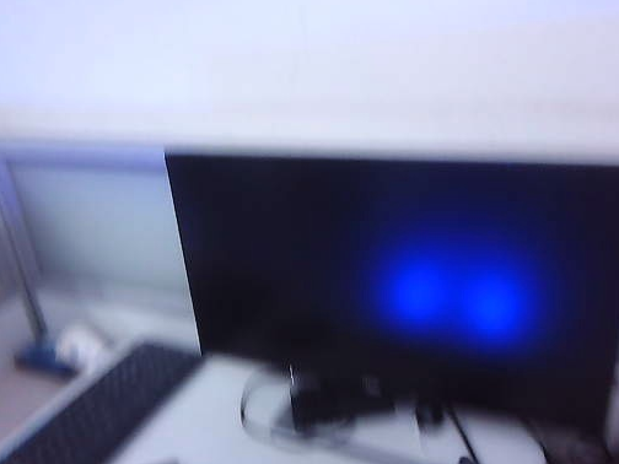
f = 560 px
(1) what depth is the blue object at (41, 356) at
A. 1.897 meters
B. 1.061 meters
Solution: B
